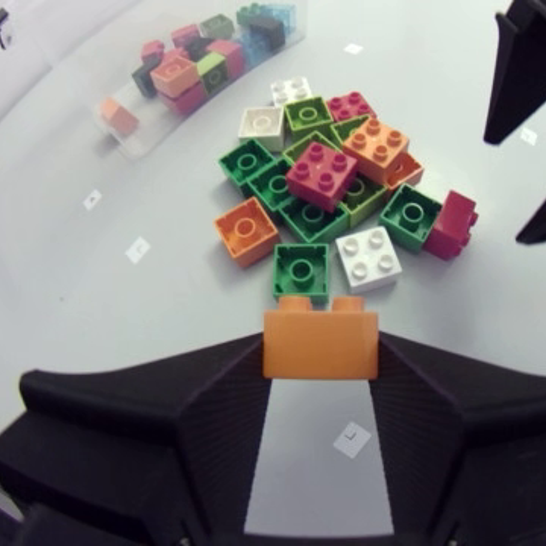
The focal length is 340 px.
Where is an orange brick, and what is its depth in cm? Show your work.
Position in the image: (322, 337)
Edges: (263, 337), (378, 337)
Span in the image = 378 - 263 = 115 px
Actual span ≈ 3.2 cm
Distance from the camera = focal length * actual span / span in the image = 340 * 3.2 / 115 = 9.5 cm
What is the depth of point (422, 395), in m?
0.057
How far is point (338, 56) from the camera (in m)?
0.310
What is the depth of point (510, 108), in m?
0.168
